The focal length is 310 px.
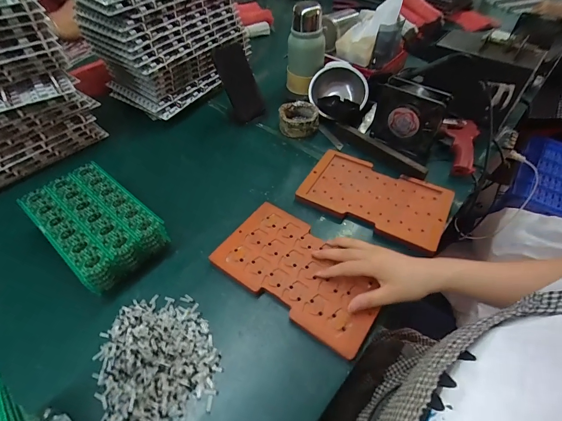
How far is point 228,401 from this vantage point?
0.351m

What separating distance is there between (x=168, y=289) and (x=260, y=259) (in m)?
0.137

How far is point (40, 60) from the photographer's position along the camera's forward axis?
518 mm

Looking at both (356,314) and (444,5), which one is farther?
(444,5)

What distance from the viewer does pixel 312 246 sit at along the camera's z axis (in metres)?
0.469

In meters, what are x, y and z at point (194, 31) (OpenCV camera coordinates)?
(-0.182, -0.377, 0.647)

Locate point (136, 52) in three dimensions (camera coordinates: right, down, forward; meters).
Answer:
(-0.266, -0.293, 0.568)

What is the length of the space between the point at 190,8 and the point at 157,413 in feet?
2.268

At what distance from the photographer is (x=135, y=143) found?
0.647 meters

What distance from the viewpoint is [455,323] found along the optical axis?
57.5 centimetres

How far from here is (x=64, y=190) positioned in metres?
0.477

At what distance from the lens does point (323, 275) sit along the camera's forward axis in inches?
16.90

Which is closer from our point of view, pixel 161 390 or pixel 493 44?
pixel 161 390

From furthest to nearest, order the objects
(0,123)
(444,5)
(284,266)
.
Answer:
(444,5) > (0,123) > (284,266)

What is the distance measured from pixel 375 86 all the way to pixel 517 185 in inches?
26.31

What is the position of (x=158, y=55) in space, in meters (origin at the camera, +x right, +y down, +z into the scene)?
(-0.238, -0.301, 0.598)

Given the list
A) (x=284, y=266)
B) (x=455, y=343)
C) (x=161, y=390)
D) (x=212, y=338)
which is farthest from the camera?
(x=284, y=266)

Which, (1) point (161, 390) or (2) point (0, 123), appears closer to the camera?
(1) point (161, 390)

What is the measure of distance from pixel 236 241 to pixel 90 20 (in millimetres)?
518

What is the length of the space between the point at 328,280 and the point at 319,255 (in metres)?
0.039

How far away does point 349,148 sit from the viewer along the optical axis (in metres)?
0.616

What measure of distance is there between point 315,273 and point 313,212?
0.126m

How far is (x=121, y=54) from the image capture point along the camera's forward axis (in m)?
0.583
